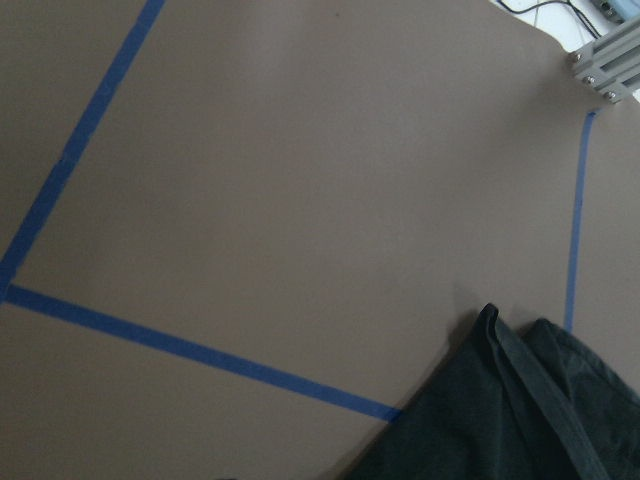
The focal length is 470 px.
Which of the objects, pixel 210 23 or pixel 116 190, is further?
pixel 210 23

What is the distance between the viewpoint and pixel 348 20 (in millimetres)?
377

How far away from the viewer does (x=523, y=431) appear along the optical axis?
1.130ft

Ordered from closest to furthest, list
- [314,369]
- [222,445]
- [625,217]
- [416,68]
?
1. [222,445]
2. [314,369]
3. [416,68]
4. [625,217]

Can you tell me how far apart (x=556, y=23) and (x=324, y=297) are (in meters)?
0.605

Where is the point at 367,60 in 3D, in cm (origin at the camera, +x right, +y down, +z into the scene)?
(3.8, -14.7, 37.5)

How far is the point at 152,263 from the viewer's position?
0.276 meters

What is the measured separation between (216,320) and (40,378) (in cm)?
9.5

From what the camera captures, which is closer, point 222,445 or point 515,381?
point 222,445

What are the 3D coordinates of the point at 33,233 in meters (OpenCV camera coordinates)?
(-0.157, -0.005, 0.254)

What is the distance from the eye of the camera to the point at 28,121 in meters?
0.266

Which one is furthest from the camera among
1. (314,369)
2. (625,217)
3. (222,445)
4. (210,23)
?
(625,217)

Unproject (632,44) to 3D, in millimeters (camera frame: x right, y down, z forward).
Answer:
(285, -181, 421)

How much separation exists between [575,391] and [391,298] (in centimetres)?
18.6

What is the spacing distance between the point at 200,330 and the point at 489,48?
1.202 ft

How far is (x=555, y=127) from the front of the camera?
45.0cm

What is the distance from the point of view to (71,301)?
0.254 meters

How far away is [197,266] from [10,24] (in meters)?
0.181

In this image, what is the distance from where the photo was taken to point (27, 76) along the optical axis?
0.891 feet

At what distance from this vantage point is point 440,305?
0.346 metres

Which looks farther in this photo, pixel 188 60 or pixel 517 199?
pixel 517 199

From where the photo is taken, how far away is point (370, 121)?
14.29 inches

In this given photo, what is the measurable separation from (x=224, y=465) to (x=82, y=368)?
96 millimetres
